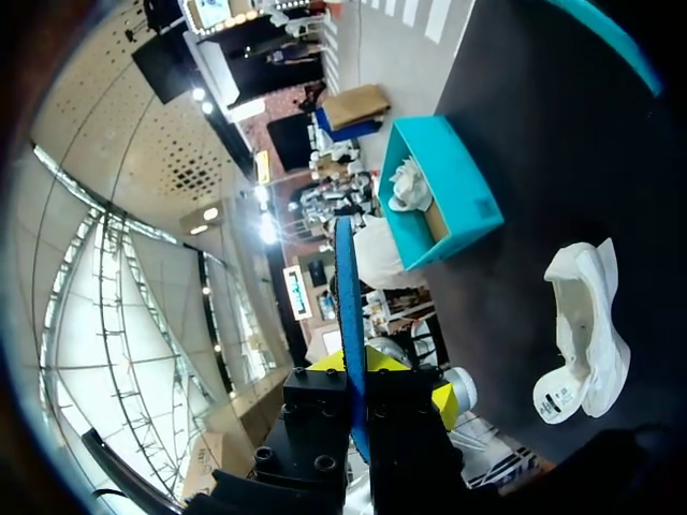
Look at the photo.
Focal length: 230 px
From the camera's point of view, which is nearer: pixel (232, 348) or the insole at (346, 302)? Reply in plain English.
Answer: Looking at pixel (232, 348) and the insole at (346, 302), what sits nearer the lens is the insole at (346, 302).
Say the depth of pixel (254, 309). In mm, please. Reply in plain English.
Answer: Relative to the camera, pixel (254, 309) sits at a depth of 6392 mm.
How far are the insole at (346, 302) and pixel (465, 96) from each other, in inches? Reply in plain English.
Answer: The distance of the insole at (346, 302) from pixel (465, 96) is about 19.7 in.
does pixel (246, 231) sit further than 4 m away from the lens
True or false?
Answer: True.
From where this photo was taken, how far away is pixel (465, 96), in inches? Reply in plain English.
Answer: The z-distance from the camera to pixel (465, 96) is 13.3 in.
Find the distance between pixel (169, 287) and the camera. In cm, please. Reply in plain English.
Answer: Along the camera's viewing axis, pixel (169, 287) is 395.5 cm out.
